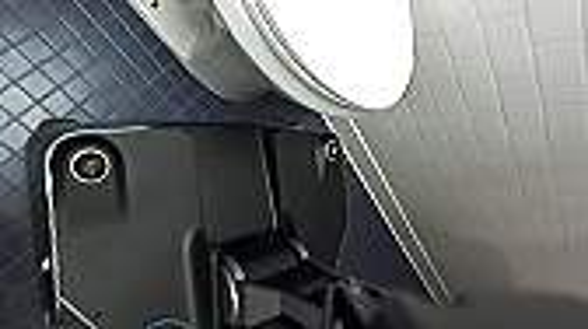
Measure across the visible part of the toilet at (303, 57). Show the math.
Physical size ~ 57.1 cm
Opposite edges: (180, 57), (411, 57)
Size in the image = 411 - 180 = 231 px
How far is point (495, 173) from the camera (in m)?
0.940
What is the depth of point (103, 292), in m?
0.481
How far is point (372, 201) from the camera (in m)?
1.447
